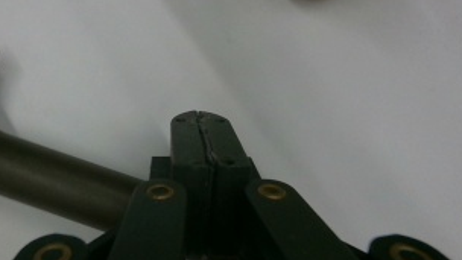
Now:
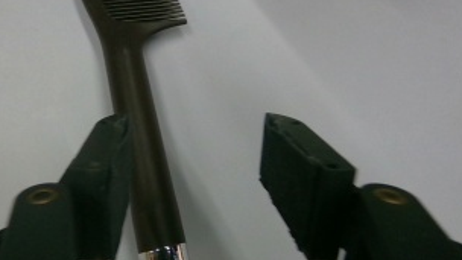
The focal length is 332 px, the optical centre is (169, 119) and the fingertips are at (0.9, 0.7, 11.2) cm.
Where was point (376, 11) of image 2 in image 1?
[353, 53]
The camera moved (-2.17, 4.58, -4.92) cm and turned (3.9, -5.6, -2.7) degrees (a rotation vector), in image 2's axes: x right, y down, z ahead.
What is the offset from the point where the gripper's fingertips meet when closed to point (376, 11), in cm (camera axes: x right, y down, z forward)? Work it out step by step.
In image 1: (353, 53)
Lens distortion: small
Corrected for the turn = (353, 53) rotated by (-3.9, 5.6, 2.7) degrees = (398, 83)
Shift in y = 83 - 11 = 72 px
Pixels from centre = 83 - 119 = -36 px
Depth = (focal length * move down - pixels from centre * move ahead) / shift = (332 * 4.58 - (-36) * (-4.92)) / 72 = (1520.56 - 177.12) / 72 = 1343.44 / 72 = 18.7 cm
Right of the camera = (x - centre x) * depth / focal length = (376 - 169) * 18.7 / 332 = 11.7 cm
Down from the camera = (y - centre y) * depth / focal length = (11 - 119) * 18.7 / 332 = -6.1 cm
Offset = (right, down, depth) - fingertips = (11.7, -6.1, 18.7) - (0.9, 0.7, 11.2) = (10.8, -6.8, 7.5) cm
Between the fingers? no
